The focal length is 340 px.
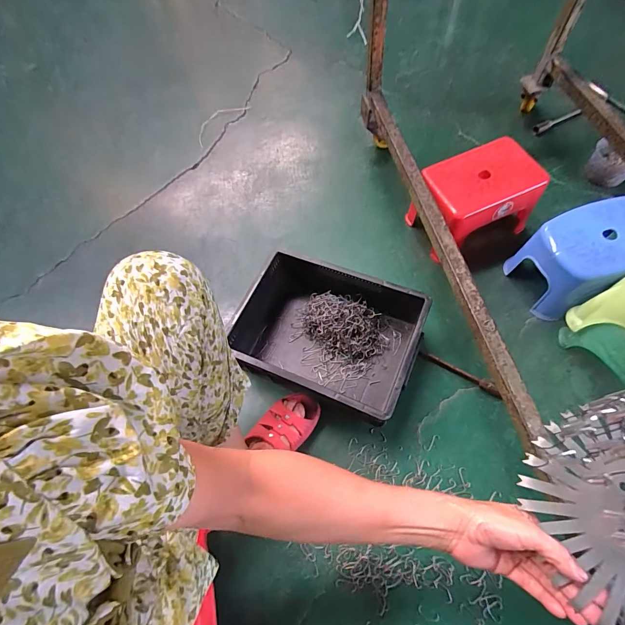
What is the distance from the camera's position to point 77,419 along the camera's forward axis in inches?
6.79

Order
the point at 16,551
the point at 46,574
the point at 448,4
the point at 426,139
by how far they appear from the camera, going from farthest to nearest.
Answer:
the point at 448,4 > the point at 426,139 > the point at 46,574 > the point at 16,551

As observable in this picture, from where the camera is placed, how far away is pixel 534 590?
30.6 centimetres

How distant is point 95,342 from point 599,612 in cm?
45.7

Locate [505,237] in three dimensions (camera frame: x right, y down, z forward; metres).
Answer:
(0.482, -0.185, 0.820)

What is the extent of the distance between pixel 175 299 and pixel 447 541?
0.38m

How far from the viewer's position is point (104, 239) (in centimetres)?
94.4

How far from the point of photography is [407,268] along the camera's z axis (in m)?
0.81

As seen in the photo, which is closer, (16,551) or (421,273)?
(16,551)

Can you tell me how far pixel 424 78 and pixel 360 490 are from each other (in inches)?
56.52

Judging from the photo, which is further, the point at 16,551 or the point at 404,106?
the point at 404,106

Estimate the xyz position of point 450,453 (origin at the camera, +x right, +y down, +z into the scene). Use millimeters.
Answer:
(261, 266, 606)

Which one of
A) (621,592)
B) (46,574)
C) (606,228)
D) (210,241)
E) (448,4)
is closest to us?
(46,574)

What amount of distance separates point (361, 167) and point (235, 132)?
1.402ft

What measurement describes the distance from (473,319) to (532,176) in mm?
401

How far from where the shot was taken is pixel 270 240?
0.88 metres

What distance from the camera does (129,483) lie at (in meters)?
0.19

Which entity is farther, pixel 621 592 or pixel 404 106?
pixel 404 106

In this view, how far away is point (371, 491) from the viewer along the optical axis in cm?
32.2

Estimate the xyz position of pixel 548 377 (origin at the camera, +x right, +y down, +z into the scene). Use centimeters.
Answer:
(48.4, 13.3, 65.5)

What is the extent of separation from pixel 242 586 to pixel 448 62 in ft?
5.55

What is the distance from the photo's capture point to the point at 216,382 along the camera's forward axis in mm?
449

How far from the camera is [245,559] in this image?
1.817 feet
